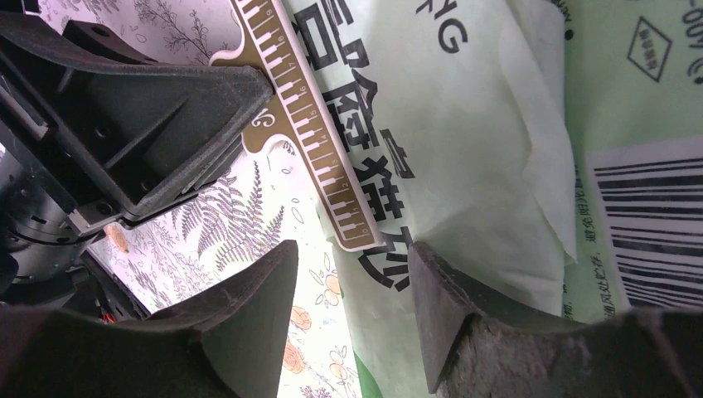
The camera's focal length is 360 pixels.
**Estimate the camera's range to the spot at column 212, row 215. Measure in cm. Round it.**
I'd say 23 centimetres.

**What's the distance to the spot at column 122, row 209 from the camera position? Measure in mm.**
153 millimetres or so.

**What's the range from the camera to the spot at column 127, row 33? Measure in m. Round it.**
It's about 0.22 metres away.

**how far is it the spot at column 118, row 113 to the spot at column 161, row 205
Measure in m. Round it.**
Roughly 0.04 metres in a straight line.

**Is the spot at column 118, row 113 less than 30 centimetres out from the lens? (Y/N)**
Y

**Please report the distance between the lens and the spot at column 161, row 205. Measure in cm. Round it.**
16 centimetres, roughly.

